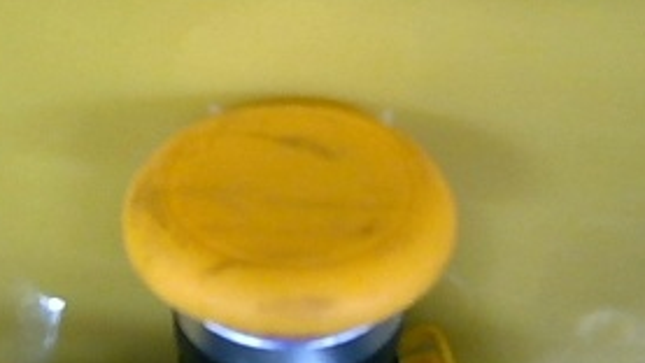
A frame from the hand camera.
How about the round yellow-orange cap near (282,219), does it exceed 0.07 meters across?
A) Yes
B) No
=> B
